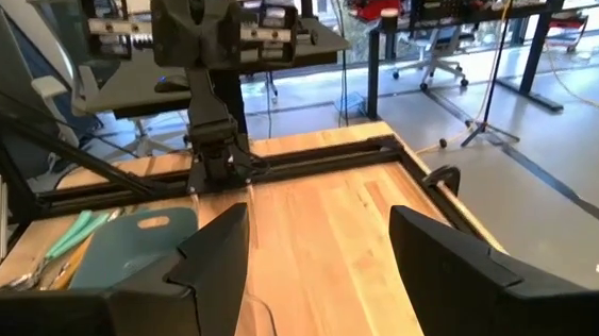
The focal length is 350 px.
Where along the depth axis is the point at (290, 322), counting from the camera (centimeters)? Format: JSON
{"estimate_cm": 43}
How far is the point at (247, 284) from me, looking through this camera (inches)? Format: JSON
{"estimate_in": 19}
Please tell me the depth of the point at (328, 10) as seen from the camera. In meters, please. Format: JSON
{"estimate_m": 3.21}
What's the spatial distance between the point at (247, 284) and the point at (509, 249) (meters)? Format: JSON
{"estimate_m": 1.54}
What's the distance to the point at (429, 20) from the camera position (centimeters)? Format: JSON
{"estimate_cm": 211}
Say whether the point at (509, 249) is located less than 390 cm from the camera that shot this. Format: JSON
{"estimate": true}
